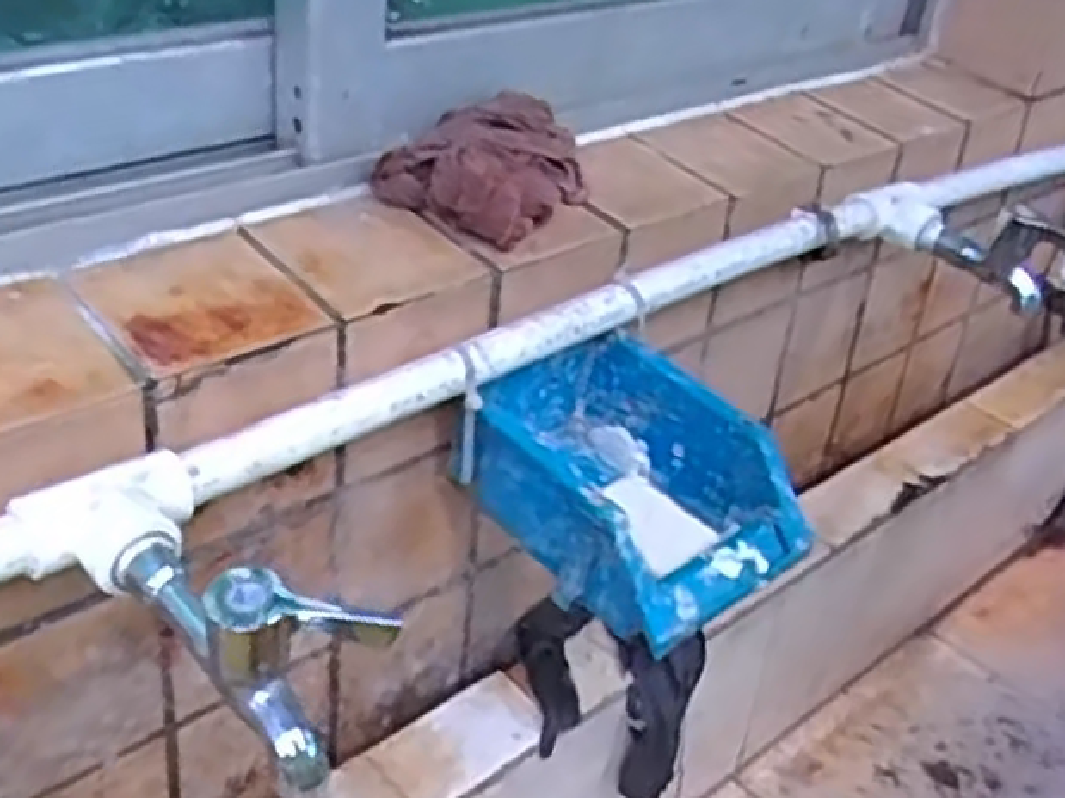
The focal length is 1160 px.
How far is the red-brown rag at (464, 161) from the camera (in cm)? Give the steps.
Endpoints: (388, 205), (547, 103)
True size: about 11.2 cm
Size in the image = sqrt((547 - 388)^2 + (205 - 103)^2) = 189 px
Distance from the camera = focal length * true size / size in the image = 1160 * 11.2 / 189 = 68.7 cm
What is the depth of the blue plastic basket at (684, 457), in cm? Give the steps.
Endpoints: (547, 357), (722, 613)
True size: about 17.0 cm
Size in the image = sqrt((722 - 547)^2 + (613 - 357)^2) = 310 px
Distance from the camera = focal length * true size / size in the image = 1160 * 17.0 / 310 = 63.6 cm
